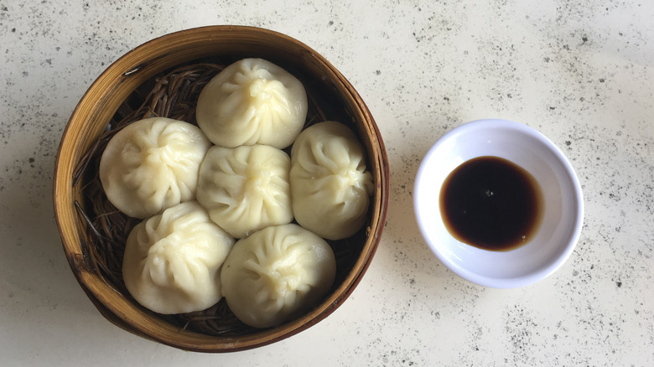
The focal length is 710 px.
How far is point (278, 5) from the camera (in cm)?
46.0
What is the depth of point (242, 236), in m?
0.40
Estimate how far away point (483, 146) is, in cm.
42.7
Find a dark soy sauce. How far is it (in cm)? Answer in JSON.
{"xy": [491, 204], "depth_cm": 42.7}
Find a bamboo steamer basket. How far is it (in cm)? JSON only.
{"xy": [144, 74], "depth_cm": 40.6}
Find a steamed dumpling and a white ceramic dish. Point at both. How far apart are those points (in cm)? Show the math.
Steamed dumpling: pixel (329, 181), depth ~ 37.6 cm
White ceramic dish: pixel (552, 194), depth ~ 41.9 cm
Offset in the image plane ~ 13.2 cm
Depth offset = 41.9 - 37.6 = 4.3 cm
Total distance = sqrt(offset in the image plane**2 + depth offset**2) = sqrt(13.2**2 + 4.3**2) = 13.9 cm
